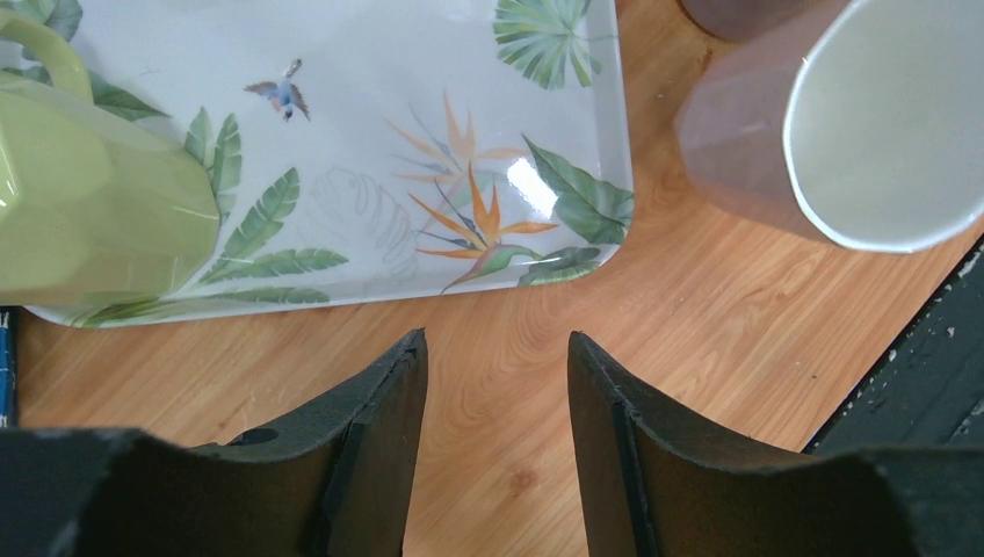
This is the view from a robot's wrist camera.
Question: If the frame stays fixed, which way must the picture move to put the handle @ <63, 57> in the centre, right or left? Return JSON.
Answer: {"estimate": "right"}

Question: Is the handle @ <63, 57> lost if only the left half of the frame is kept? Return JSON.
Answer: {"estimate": "no"}

